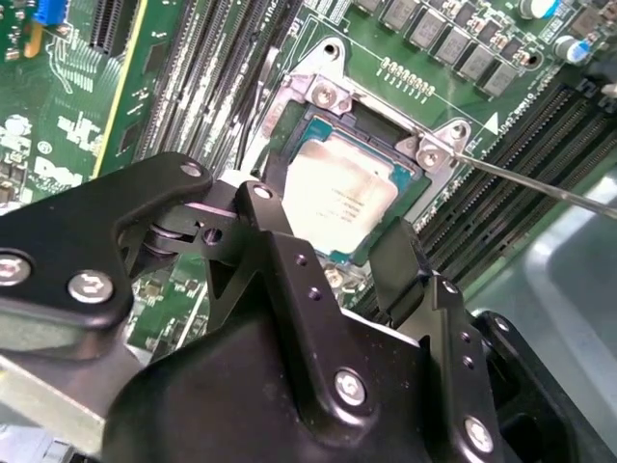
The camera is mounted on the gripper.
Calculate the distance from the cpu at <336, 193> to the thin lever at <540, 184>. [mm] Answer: 71 mm
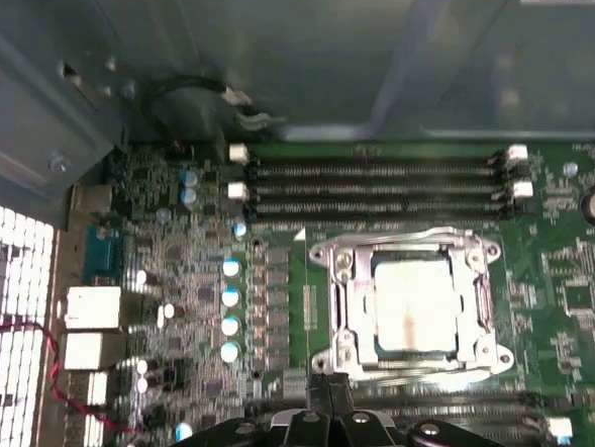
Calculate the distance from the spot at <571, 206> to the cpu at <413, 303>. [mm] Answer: 112 mm
